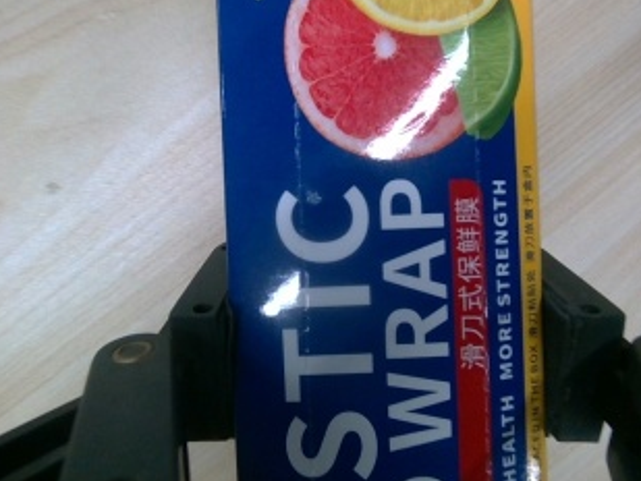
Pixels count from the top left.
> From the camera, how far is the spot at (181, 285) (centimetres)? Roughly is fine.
about 14 centimetres
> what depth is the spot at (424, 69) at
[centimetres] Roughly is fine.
about 8 centimetres
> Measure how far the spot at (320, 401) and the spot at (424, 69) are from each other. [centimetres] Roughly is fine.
about 6 centimetres
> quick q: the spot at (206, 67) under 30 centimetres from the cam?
yep
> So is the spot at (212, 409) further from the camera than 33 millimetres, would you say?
yep
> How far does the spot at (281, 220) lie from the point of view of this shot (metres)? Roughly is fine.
about 0.08 metres
